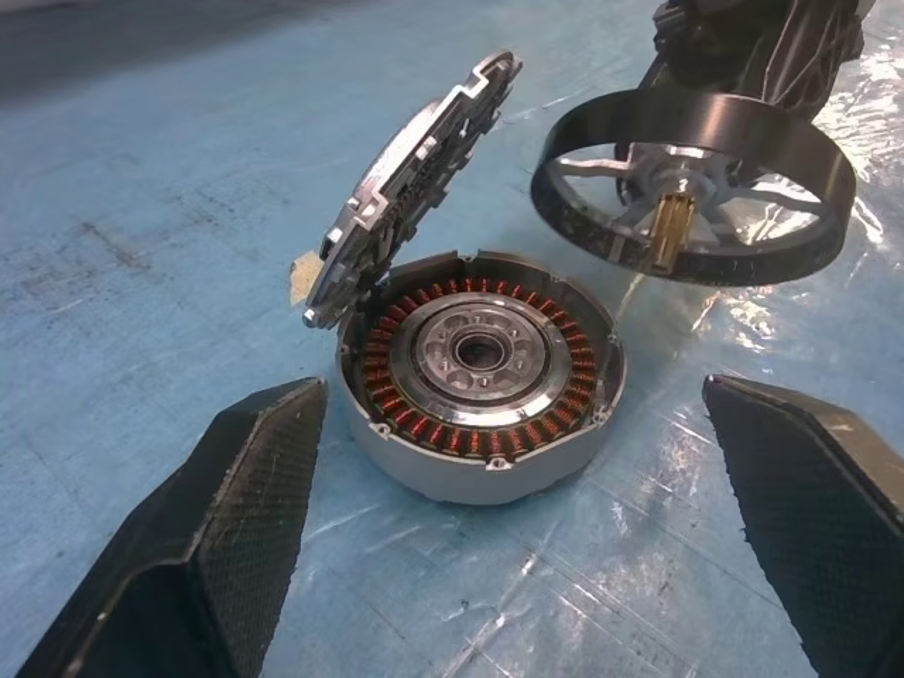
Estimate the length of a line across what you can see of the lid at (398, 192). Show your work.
Physical span: about 8.7 cm
Opposite edges: (303, 316), (507, 51)
Apparent span = sqrt((507 - 303)^2 + (316 - 51)^2) = 334 px
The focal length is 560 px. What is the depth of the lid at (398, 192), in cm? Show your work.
Distance = focal length * physical span / apparent span = 560 * 8.7 / 334 = 14.6 cm
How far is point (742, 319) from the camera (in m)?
0.236
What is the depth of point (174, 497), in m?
0.065
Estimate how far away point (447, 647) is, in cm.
14.7
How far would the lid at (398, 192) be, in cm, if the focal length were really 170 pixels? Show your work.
Distance = focal length * physical span / apparent span = 170 * 8.7 / 334 = 4.4 cm
